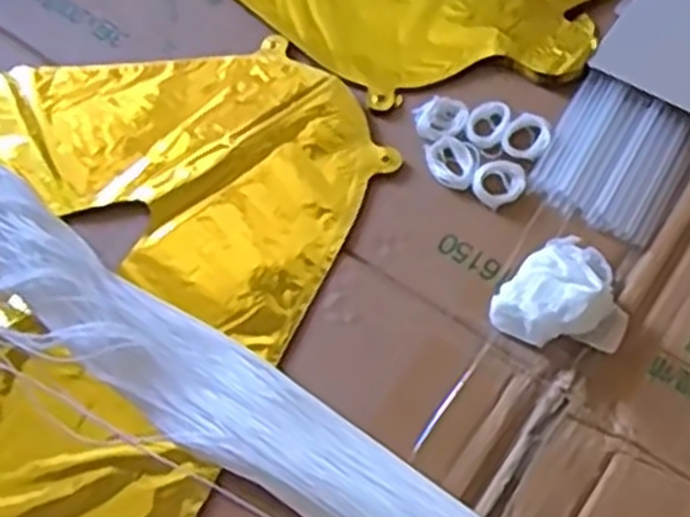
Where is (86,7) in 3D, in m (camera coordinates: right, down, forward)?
(-0.163, -0.160, 0.583)

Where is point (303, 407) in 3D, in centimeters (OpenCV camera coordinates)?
(-1.9, 6.9, 43.3)

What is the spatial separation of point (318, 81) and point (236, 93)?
0.048 m

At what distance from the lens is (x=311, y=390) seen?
455 millimetres

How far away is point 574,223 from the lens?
0.476 m

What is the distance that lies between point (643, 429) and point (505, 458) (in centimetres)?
6.6

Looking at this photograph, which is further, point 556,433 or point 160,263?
point 160,263

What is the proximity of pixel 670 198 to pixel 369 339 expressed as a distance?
17.7cm

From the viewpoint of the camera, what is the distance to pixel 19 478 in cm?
45.2

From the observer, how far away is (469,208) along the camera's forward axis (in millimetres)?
487

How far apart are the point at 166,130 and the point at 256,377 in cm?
16.3

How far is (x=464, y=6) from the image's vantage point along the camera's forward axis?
54.2 cm

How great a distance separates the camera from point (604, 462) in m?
0.420

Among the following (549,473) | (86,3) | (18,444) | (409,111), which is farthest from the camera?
(86,3)

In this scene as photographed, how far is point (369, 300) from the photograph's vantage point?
0.471 metres

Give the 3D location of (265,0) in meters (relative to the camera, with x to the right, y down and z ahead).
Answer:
(-0.048, -0.159, 0.560)

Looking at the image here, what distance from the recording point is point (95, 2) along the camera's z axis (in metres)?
0.584

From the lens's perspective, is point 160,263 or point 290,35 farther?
point 290,35

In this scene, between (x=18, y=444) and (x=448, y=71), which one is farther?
(x=448, y=71)

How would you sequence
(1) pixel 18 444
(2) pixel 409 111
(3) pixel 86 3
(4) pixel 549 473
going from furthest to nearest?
(3) pixel 86 3 → (2) pixel 409 111 → (1) pixel 18 444 → (4) pixel 549 473

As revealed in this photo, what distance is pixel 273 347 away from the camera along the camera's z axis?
0.463 m

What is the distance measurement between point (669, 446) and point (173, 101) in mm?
326

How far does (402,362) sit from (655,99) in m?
0.208
